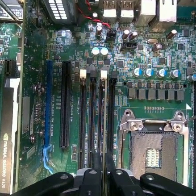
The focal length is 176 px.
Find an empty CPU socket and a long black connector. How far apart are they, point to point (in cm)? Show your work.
Empty CPU socket: pixel (153, 151), depth ≈ 18.6 cm
Long black connector: pixel (65, 104), depth ≈ 18.9 cm
Gap in the image plane ≈ 10.7 cm
Depth gap = 18.9 - 18.6 = 0.3 cm
Distance = √(gap in the image plane² + depth gap²) = √(10.7² + 0.3²) = 10.7 cm
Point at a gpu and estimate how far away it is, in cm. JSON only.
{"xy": [6, 151], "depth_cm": 11.8}
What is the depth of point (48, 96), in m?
0.19
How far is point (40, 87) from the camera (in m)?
0.16
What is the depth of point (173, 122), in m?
0.19
